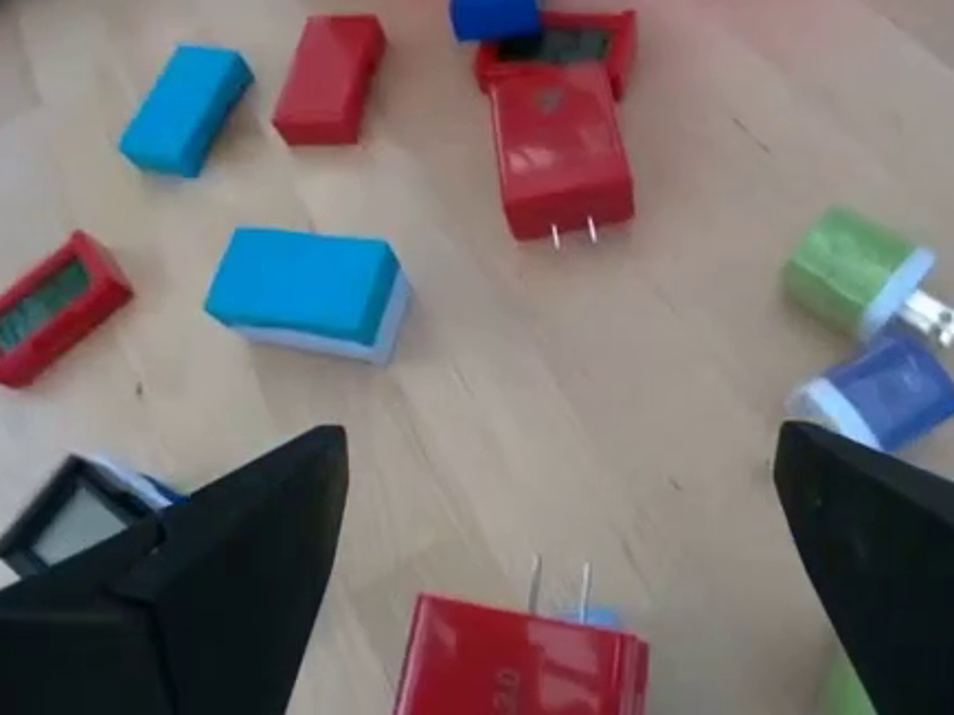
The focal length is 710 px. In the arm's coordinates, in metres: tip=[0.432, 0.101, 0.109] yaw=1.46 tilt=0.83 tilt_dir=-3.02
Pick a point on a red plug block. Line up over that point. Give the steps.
Red plug block: pixel (338, 53)
Where the gripper would land: (636, 563)
Gap right in the picture ≈ -0.111 m
Gap up in the picture ≈ 0.212 m
Picture right, in the arm's axes = (cos(yaw), sin(yaw)) = (cos(1.46), sin(1.46)) = (0.111, 0.994)
Picture up, in the arm's axes = (-sin(yaw), cos(yaw)) = (-0.994, 0.111)
Move = gap right × picture right + gap up × picture up = -0.111 × (0.111, 0.994) + 0.212 × (-0.994, 0.111) = (-0.223, -0.087) m
Goal = tip + move = (0.432, 0.101) + (-0.223, -0.087) = (0.209, 0.014) m
Length of the move = √((-0.223)² + (-0.087)²) = 0.239 m
Lined up already (within 0.02 m)? 0.239 ≥ 0.02, so no
